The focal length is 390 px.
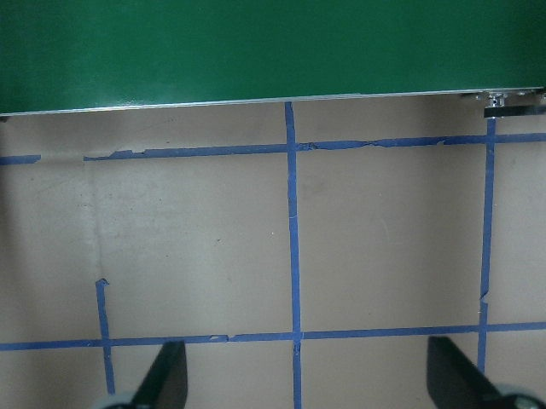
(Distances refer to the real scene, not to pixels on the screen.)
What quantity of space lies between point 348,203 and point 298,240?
0.255ft

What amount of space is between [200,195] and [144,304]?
0.524 feet

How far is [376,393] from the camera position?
1.718 feet

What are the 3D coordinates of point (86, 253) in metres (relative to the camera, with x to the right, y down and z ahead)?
(-0.238, 0.062, 0.495)

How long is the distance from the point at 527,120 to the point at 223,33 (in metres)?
0.369

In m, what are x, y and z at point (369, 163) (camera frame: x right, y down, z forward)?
(0.113, -0.049, 0.478)

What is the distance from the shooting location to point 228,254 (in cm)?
49.5

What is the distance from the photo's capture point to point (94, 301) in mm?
504

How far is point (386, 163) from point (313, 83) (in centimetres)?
14.6

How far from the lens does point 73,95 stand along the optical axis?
394 millimetres

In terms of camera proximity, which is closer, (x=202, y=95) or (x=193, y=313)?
(x=202, y=95)

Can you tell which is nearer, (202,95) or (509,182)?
(202,95)

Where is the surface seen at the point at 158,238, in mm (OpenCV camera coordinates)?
(-147, 43, 492)

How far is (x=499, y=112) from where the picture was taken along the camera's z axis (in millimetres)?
424

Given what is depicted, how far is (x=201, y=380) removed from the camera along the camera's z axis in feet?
1.708

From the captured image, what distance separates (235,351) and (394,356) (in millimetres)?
209

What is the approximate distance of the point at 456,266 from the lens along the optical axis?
1.634 feet

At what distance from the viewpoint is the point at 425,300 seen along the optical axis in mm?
505

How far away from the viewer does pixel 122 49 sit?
1.278 ft

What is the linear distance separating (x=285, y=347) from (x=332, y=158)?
0.251 m
